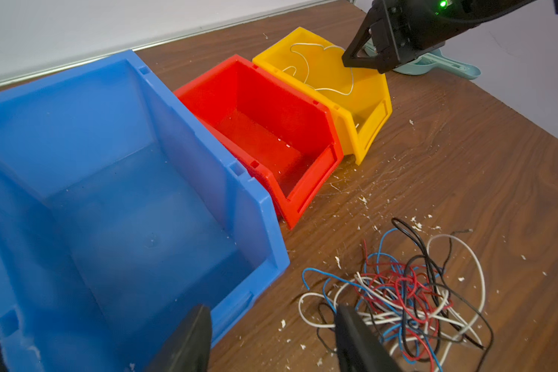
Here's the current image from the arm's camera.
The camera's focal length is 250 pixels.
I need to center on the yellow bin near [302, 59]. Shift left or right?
right
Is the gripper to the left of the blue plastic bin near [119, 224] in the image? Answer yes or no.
No.
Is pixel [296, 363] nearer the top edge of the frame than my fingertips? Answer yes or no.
No.
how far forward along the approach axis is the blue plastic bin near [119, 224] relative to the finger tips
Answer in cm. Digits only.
15.1
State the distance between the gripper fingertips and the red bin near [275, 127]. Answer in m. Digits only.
0.278
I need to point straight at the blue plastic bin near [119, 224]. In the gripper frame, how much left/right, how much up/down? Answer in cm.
left 15.8, down 8.4
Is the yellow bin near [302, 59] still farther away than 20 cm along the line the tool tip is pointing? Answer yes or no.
Yes.
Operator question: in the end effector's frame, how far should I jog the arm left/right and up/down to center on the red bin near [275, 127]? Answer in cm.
right 0.8, down 2.6
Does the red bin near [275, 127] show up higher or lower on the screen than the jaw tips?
Higher.
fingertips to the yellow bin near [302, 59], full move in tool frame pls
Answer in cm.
right 5.5, up 4.7, forward 37.5
